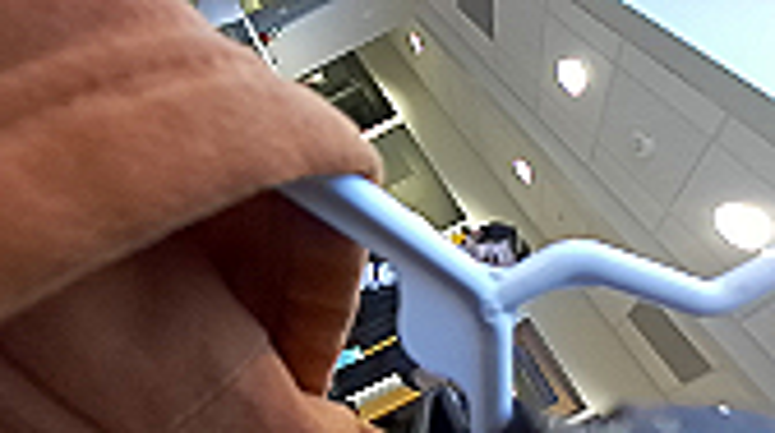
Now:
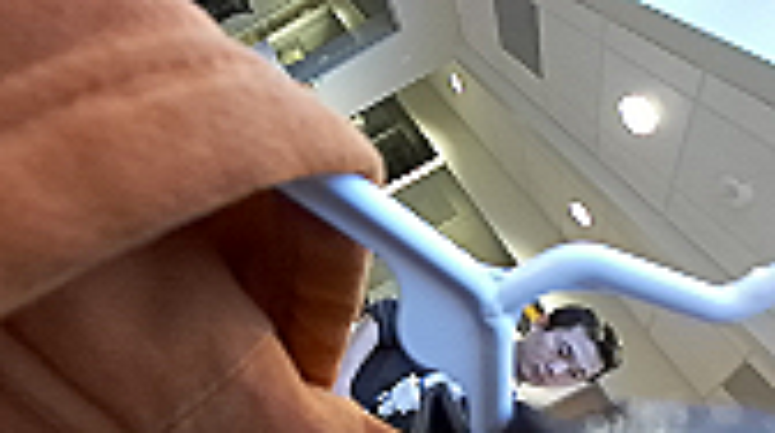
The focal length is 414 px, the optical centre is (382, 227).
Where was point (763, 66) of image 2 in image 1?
[665, 36]
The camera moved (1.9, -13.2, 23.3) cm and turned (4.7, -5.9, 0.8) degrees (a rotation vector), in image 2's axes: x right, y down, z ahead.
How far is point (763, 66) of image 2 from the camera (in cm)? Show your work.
Match in image 1: (665, 36)
Lens distortion: small
Corrected for the turn = (665, 36) rotated by (-4.7, 5.9, -0.8) degrees = (718, 58)
Disparity in x = 718 - 763 = -45 px
Pixels from centre = 718 - 382 = 336 px
Depth = (focal length * move right - pixels from centre * move ahead) / disparity = (414 * 1.9 - 336 * 23.3) / (-45) = (786.6 - 7828.8) / (-45) = -7042.2 / (-45) = 156.5 cm
